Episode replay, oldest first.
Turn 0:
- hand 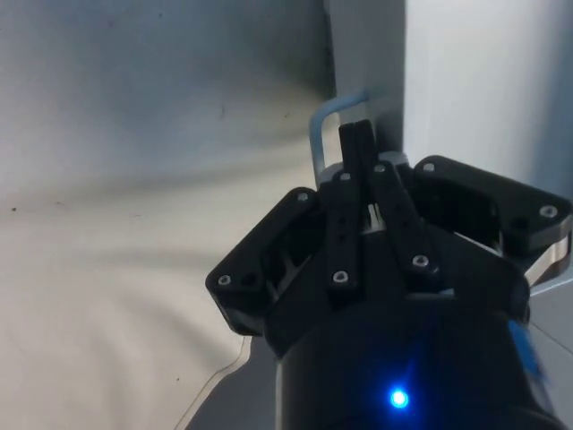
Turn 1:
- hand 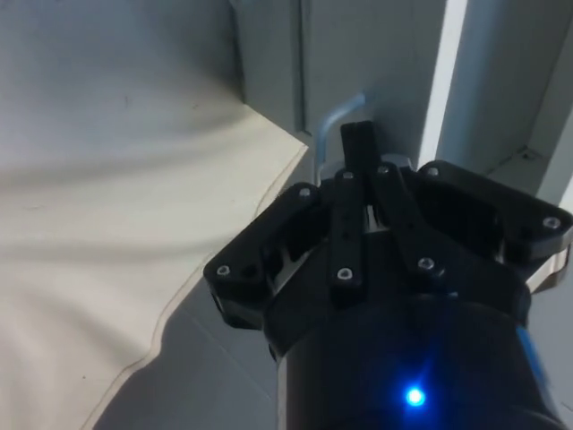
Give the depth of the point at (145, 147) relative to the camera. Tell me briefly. 53.5 centimetres or so.
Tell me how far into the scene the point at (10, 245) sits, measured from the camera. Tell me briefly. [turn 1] Approximately 48.9 centimetres.
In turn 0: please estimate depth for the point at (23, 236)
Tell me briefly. Close to 45.2 centimetres.
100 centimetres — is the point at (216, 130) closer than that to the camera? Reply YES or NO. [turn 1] YES
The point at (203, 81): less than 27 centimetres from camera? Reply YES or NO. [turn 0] NO
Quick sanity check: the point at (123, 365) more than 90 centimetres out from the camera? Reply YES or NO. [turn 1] NO
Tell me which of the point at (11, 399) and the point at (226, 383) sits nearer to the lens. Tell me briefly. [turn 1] The point at (11, 399) is nearer.
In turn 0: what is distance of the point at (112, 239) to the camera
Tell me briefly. Depth: 50.6 centimetres.
